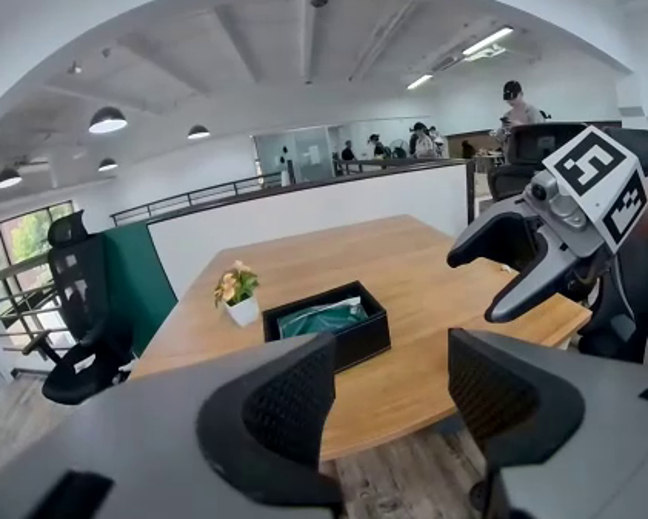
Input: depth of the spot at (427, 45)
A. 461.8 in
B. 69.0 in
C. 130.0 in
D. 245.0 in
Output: C.
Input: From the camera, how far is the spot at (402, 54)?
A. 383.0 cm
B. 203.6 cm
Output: A.
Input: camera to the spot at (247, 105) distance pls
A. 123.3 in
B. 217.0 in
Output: B.
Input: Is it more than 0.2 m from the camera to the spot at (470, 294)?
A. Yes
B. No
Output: A.
